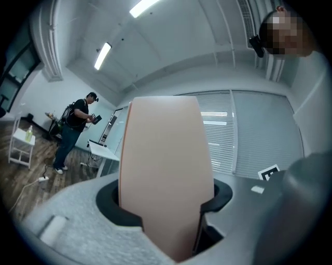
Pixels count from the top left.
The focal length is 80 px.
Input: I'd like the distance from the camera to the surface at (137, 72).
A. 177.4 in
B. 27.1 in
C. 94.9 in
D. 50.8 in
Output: C.
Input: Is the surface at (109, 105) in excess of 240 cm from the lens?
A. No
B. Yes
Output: B.
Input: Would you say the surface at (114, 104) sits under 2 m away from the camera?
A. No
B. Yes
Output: A.
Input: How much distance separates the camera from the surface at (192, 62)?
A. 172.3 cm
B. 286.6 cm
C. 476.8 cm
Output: A.
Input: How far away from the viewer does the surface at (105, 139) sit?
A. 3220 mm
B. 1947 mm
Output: A.
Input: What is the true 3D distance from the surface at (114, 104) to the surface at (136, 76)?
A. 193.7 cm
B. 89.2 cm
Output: A.
